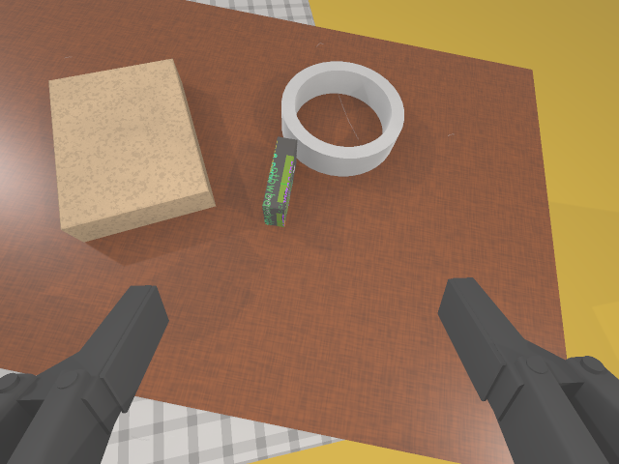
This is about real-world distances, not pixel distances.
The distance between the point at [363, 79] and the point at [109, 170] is 0.203 metres.
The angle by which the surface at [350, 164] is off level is 90°.
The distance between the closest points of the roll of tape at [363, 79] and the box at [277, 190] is 0.004 metres.
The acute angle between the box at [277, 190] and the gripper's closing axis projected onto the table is 80°.
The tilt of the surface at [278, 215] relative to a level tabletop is 90°.
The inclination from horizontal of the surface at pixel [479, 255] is 0°.
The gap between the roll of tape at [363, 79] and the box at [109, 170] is 0.066 metres.
